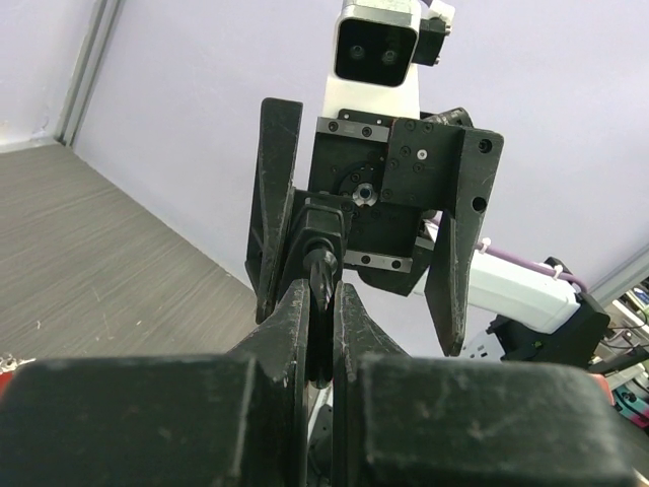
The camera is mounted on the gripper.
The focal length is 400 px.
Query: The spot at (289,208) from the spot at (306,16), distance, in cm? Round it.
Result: About 58 centimeters apart.
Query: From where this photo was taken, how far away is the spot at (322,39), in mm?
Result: Roughly 665 millimeters from the viewpoint.
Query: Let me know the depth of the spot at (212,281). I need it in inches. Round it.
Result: Looks like 30 inches.
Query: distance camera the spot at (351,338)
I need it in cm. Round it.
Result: Its depth is about 9 centimeters.
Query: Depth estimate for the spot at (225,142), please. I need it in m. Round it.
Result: Its depth is about 0.77 meters.
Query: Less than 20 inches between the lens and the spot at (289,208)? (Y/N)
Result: Y
